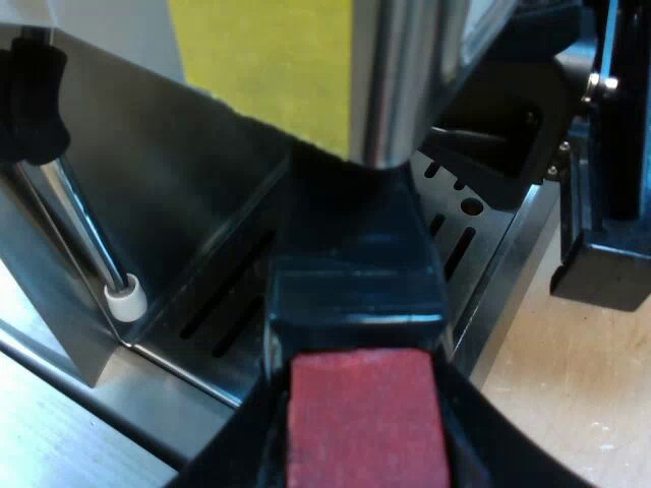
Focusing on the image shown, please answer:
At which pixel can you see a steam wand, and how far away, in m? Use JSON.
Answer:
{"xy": [86, 224], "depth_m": 0.190}

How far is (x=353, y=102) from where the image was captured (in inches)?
2.95

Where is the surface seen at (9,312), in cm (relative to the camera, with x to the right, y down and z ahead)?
(-13.2, 2.2, 25.3)

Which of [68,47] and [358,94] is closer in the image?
[358,94]

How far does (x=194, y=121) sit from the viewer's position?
0.23m

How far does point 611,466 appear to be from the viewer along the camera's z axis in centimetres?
28.1

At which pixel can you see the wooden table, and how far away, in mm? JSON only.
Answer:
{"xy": [570, 386], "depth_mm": 304}

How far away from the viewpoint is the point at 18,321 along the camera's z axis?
254 mm

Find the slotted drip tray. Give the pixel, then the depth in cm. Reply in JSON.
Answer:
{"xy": [478, 234], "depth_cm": 29.1}

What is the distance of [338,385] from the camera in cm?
8.0

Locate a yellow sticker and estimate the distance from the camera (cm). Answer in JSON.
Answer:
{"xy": [264, 61], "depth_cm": 7.7}

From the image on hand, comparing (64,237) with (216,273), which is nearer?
(64,237)

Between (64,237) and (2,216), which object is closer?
(2,216)

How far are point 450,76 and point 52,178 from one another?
130 millimetres

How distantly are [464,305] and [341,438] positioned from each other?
0.20 m

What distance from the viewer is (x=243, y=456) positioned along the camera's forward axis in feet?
0.26

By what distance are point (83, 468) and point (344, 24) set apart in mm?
207

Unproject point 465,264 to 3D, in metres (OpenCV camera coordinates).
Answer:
(0.059, 0.002, 0.280)

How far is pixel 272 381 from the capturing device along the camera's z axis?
0.10 meters

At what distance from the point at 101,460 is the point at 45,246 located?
0.08 meters

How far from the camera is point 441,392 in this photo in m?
0.10
